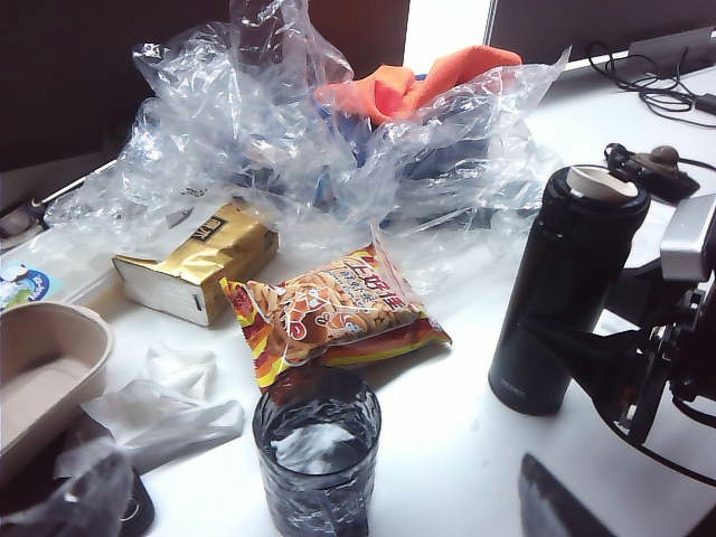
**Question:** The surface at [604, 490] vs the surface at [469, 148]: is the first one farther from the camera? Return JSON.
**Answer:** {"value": false}

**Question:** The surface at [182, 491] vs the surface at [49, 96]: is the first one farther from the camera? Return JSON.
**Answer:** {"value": false}

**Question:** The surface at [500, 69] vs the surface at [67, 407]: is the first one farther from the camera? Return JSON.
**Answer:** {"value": true}

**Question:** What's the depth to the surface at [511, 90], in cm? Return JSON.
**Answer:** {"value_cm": 49.2}

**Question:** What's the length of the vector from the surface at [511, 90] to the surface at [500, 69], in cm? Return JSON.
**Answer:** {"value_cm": 3.0}

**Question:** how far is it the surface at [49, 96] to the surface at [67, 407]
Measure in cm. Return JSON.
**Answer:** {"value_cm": 38.5}

